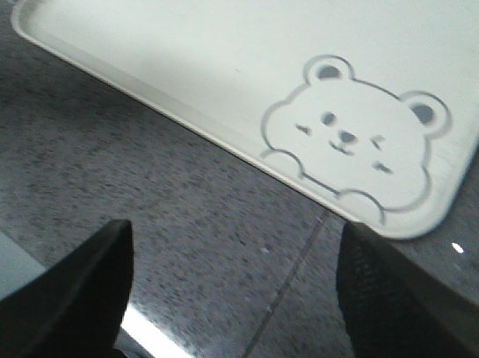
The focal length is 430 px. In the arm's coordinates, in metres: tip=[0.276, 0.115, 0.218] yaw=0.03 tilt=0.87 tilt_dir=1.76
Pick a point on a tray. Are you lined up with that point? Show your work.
Tray: pixel (345, 69)
Going straight down, the gripper lands at: (280, 317)
Error right in the picture ≈ 0.055 m
Error up in the picture ≈ 0.174 m
Picture right, in the arm's axes = (cos(yaw), sin(yaw)) = (cos(0.03), sin(0.03)) = (1.000, 0.030)
Picture up, in the arm's axes = (-sin(yaw), cos(yaw)) = (-0.030, 1.000)
Move = error right × picture right + error up × picture up = 0.055 × (1.000, 0.030) + 0.174 × (-0.030, 1.000) = (0.050, 0.176) m
Target = tip + move = (0.276, 0.115) + (0.050, 0.176) = (0.326, 0.291) m
Distance to move = √(0.050² + 0.176²) = 0.183 m
Lined up (within 0.02 m)? 0.183 ≥ 0.02, so no
